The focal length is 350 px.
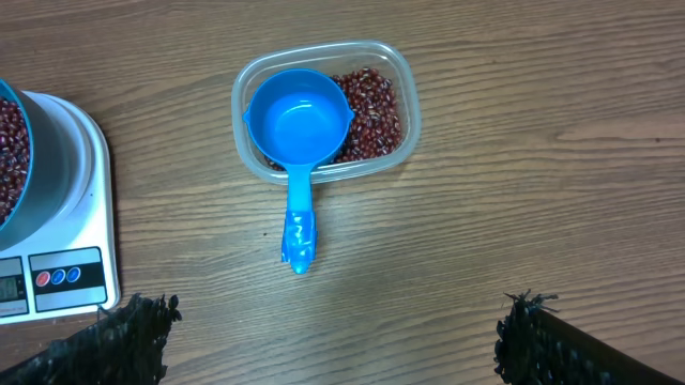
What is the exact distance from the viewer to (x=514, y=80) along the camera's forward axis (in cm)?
38.0

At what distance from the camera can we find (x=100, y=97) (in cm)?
37.0

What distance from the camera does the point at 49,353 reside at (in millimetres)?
61

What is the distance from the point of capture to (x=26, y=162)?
310 mm

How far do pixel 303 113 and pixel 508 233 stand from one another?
24.3 centimetres

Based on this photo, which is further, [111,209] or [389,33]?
[389,33]

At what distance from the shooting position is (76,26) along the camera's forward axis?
14.95 inches

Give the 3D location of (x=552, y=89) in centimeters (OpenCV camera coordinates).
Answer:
(23.5, -11.2, 37.9)

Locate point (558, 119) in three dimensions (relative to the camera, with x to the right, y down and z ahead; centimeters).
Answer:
(23.8, -7.8, 37.5)

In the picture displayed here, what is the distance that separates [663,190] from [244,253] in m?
0.45

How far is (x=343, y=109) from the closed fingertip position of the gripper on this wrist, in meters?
0.24

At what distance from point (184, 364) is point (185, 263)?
9.8 cm

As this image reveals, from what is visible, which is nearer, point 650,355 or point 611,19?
point 650,355

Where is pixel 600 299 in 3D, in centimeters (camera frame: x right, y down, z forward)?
(26.9, 11.2, 35.3)

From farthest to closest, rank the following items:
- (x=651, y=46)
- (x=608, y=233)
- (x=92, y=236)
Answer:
(x=651, y=46) → (x=608, y=233) → (x=92, y=236)

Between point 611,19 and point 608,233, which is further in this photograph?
point 611,19

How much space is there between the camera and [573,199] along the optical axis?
36.5cm

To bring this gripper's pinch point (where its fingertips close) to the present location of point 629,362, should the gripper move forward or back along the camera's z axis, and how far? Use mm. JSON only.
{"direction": "back", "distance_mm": 33}

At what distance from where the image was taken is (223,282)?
0.35 m

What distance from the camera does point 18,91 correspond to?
0.885ft

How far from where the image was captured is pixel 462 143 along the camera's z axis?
370mm

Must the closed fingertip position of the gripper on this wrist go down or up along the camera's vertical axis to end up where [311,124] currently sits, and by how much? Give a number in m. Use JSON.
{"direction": "up", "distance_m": 0.099}

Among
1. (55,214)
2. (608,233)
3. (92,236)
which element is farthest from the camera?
(608,233)

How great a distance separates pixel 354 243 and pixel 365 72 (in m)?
0.17

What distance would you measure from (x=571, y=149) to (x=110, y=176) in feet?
1.61

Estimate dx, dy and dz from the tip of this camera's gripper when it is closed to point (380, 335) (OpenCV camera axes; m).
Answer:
(0.041, 0.110, 0.252)

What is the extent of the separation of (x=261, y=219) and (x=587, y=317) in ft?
1.14
